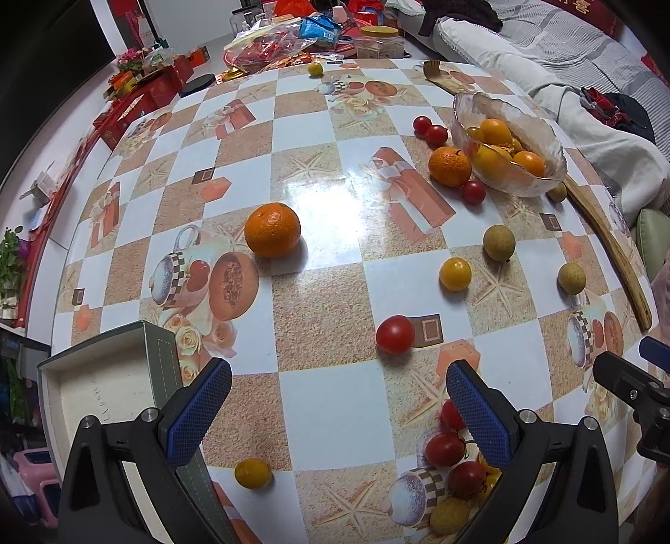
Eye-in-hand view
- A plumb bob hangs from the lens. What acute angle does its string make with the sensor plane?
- About 66 deg.
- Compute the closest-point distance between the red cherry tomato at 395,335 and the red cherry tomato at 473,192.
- About 5 inches.
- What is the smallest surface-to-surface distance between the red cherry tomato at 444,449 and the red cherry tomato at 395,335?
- About 2 inches.
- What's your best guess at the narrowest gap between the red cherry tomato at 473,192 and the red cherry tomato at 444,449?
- About 7 inches.
